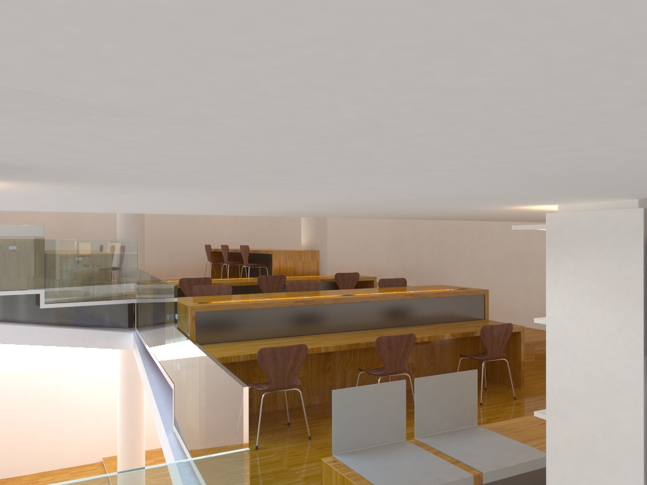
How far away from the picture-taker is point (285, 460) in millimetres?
3645

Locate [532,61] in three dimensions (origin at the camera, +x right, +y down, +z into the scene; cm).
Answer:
(15, -13, 39)

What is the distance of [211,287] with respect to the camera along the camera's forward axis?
544 cm

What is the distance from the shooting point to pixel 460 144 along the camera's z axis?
0.72 m

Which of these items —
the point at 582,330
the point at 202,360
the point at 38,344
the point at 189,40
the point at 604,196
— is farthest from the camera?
the point at 38,344

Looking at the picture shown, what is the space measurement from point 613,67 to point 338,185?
2.80 feet

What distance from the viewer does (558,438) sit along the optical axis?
1.88 metres

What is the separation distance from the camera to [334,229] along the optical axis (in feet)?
38.6

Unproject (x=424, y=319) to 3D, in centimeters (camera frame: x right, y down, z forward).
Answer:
(100, 76, 554)

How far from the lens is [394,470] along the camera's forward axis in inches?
105

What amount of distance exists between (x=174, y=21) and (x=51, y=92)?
0.21m

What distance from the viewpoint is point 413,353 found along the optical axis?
17.8 ft

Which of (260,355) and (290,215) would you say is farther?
(260,355)

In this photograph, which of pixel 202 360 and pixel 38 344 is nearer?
pixel 202 360

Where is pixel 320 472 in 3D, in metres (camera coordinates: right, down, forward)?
(-0.02, 1.42, 3.46)

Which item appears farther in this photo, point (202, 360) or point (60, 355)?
point (60, 355)

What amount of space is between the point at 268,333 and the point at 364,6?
4573mm

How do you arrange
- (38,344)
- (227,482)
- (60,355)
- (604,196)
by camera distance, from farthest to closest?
(60,355)
(38,344)
(227,482)
(604,196)

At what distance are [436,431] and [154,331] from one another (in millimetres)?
3293

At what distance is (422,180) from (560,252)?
95 centimetres

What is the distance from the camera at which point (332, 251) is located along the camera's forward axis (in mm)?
11856

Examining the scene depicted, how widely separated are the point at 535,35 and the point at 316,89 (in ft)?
0.59

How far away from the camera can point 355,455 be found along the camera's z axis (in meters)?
2.84
